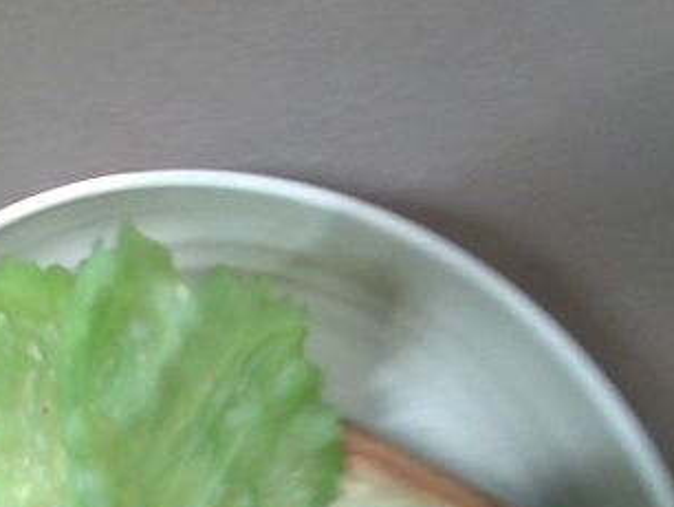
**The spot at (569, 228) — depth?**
18.0 centimetres

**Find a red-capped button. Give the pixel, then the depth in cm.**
This photo doesn't show any red-capped button.

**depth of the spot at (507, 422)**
17.8 centimetres

